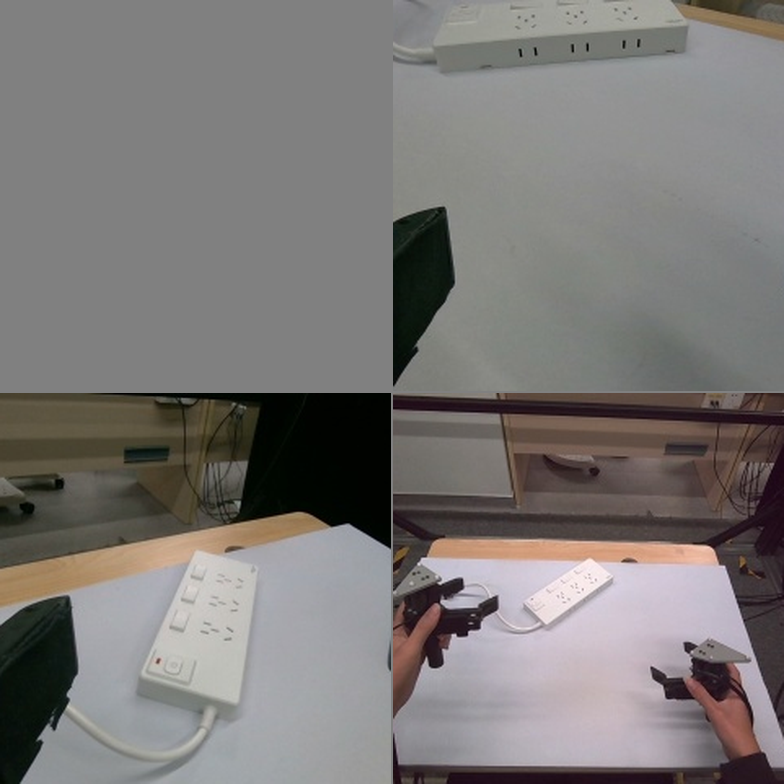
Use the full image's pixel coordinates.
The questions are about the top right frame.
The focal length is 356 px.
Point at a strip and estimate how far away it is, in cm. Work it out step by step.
Pixel: (563, 33)
Edge pixels: (435, 40), (683, 19)
Size in the image = sqrt((683 - 435)^2 + (40 - 19)^2) = 249 px
Physical size ≈ 20.9 cm
Distance = focal length * physical size / size in the image = 356 * 20.9 / 249 = 29.9 cm
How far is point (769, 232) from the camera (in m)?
0.17
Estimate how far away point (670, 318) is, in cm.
14.6
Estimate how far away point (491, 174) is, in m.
0.21
